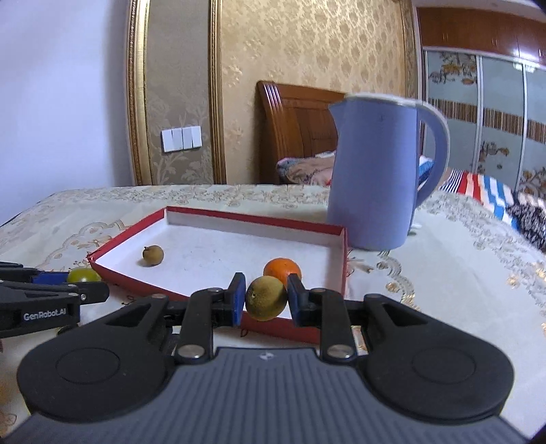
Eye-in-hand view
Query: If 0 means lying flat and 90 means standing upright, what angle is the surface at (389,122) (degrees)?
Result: 86°
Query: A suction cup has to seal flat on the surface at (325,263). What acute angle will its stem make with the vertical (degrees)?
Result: 4°
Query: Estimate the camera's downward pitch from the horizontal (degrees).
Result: 26°
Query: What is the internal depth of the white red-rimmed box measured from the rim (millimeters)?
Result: 32 mm
